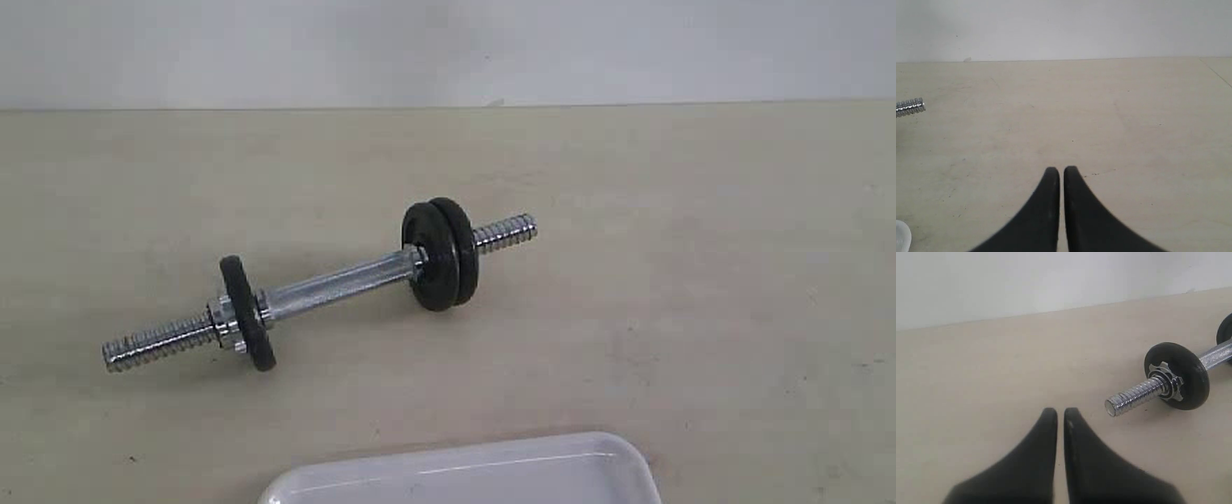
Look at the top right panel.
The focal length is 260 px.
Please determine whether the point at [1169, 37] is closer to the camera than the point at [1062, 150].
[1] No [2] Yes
1

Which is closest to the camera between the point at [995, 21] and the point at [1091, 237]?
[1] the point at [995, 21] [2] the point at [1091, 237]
2

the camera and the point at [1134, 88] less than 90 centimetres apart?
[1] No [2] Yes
2

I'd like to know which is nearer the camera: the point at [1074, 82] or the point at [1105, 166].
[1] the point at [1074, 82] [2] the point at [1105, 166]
2

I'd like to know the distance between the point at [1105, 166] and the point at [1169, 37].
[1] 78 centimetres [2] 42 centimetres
2

